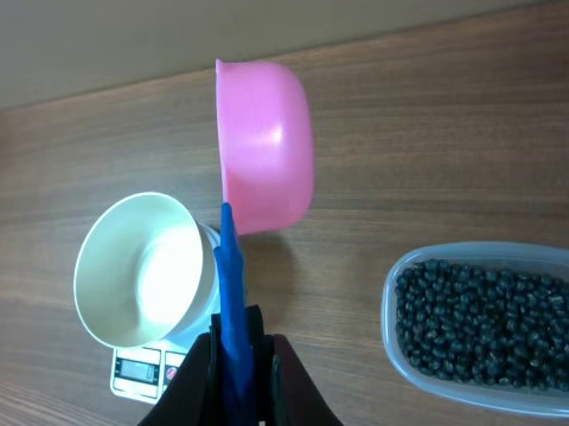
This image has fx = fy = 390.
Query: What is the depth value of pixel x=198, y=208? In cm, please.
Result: 51.2cm
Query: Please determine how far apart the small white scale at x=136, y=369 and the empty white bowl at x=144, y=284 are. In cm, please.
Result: 10.2cm
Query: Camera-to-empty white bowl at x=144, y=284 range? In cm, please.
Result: 45.9cm
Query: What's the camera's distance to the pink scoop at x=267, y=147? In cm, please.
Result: 11.7cm
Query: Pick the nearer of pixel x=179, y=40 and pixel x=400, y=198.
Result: pixel x=400, y=198
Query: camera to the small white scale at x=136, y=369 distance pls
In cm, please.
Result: 44.5cm
